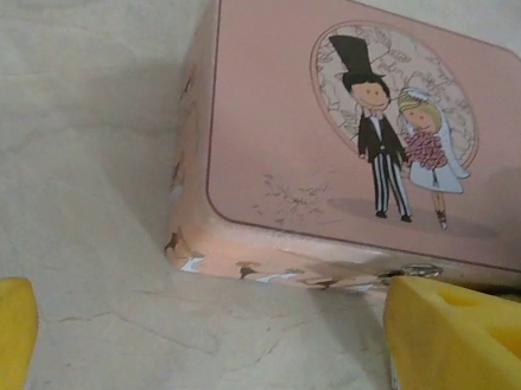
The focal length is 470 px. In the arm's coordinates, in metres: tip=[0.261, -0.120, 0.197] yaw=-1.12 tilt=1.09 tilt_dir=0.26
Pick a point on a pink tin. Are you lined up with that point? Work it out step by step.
Pink tin: pixel (364, 144)
Going straight down, the gripper lands at: (90, 387)
Offset right in the picture ≈ 0.121 m
Offset up in the picture ≈ 0.112 m
Picture right, in the arm's axes = (cos(yaw), sin(yaw)) = (cos(-1.12), sin(-1.12)) = (0.436, -0.900)
Picture up, in the arm's axes = (-sin(yaw), cos(yaw)) = (0.900, 0.436)
Move = offset right × picture right + offset up × picture up = 0.121 × (0.436, -0.900) + 0.112 × (0.900, 0.436) = (0.154, -0.060) m
New position = tip + move = (0.261, -0.120) + (0.154, -0.060) = (0.415, -0.180) m
Length of the move = √(0.154² + (-0.060)²) = 0.165 m
Lined up (within 0.02 m)? 0.165 ≥ 0.02, so no
